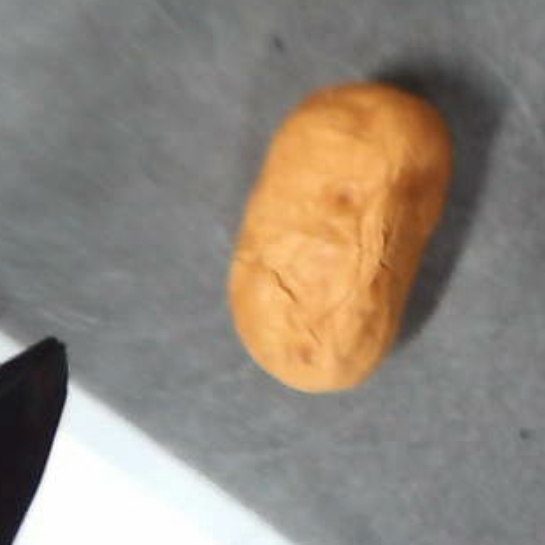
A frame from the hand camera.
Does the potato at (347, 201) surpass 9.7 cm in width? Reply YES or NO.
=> NO.
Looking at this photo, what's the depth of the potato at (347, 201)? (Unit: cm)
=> 21.0
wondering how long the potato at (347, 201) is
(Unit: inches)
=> 3.4
